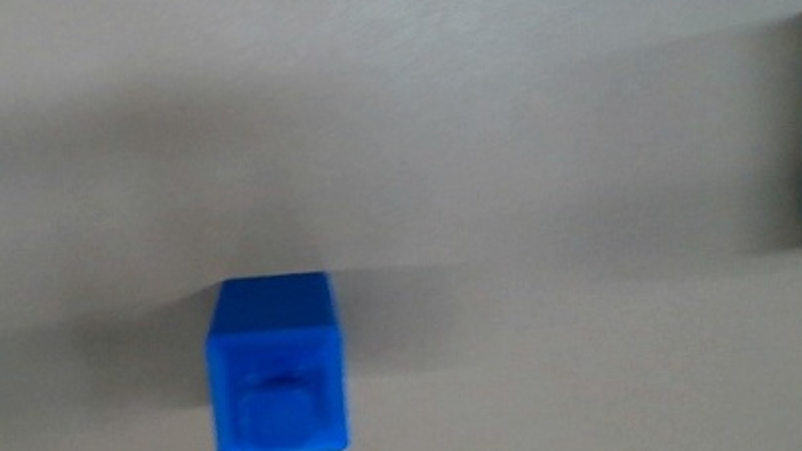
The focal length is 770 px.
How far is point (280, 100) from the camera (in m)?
0.313
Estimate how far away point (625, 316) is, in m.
0.328
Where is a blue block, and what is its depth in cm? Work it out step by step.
Location: (274, 344)
Edges: (208, 371), (341, 361)
Span in the image = √((341 - 208)² + (371 - 361)²) = 133 px
Real span ≈ 4.5 cm
Depth = focal length · real span / span in the image = 770 · 4.5 / 133 = 26.1 cm
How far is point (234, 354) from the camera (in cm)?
25.8
